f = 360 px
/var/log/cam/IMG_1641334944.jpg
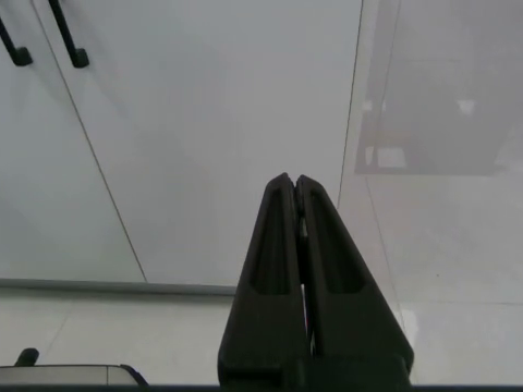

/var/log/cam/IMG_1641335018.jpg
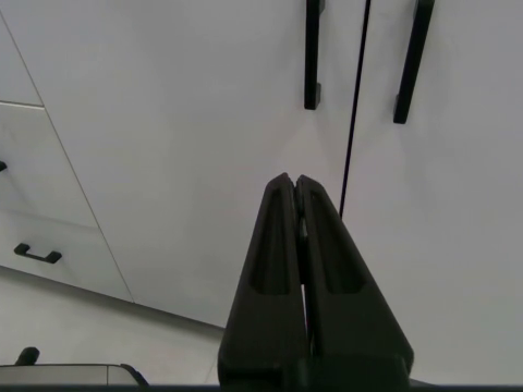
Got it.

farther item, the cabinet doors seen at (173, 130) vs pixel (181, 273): pixel (181, 273)
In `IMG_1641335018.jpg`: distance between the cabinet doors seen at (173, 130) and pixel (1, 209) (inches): 18.0
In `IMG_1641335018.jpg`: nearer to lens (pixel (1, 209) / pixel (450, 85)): pixel (450, 85)
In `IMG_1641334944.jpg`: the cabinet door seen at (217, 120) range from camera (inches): 19.2
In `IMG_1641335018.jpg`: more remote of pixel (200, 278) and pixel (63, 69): pixel (200, 278)
